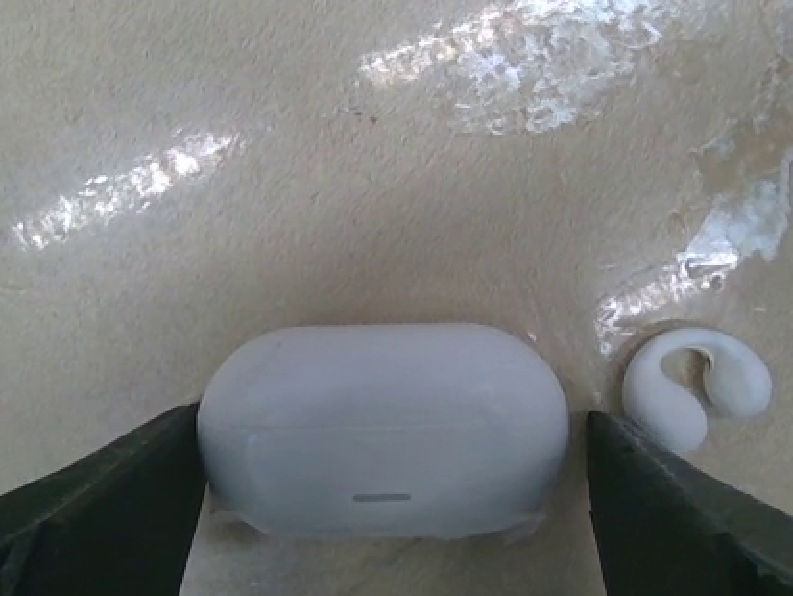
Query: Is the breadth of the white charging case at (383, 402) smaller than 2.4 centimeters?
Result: No
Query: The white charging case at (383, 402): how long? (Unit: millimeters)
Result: Roughly 64 millimeters at its longest.
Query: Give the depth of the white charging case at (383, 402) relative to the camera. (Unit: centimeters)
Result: Looks like 12.6 centimeters.
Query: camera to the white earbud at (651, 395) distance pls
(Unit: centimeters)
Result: It's 14.1 centimeters away.
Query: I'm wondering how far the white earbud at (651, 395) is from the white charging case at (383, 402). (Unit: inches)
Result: The distance is about 2.0 inches.
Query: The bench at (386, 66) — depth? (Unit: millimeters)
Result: The camera is 140 millimeters from the bench at (386, 66).
